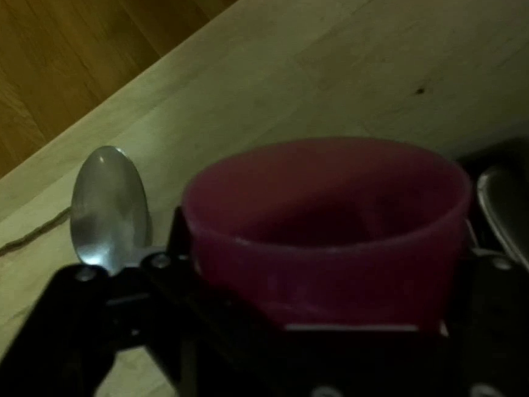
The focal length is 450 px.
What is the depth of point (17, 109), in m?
1.30
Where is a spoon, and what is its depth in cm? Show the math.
Pixel: (110, 214)
Edge pixels: (69, 218), (146, 203)
Apparent size = √((146 - 69)² + (218 - 203)²) = 78 px
Actual size ≈ 3.9 cm
Depth = focal length × actual size / apparent size = 450 × 3.9 / 78 = 22.5 cm
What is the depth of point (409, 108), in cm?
20.7
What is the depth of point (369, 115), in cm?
21.0
